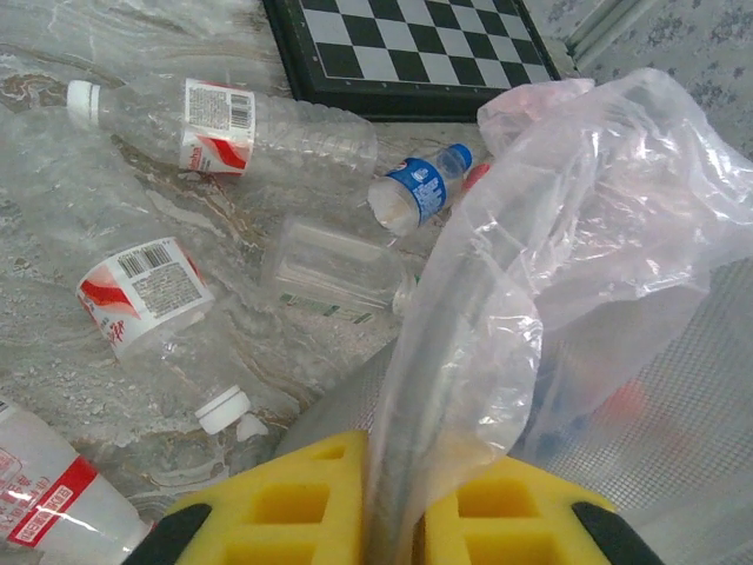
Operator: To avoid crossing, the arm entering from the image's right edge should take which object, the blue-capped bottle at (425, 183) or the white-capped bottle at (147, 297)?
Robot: the blue-capped bottle
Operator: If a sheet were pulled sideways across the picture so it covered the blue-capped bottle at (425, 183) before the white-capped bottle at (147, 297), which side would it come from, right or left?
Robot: right
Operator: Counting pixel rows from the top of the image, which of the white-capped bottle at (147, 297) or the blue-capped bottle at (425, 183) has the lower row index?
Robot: the blue-capped bottle
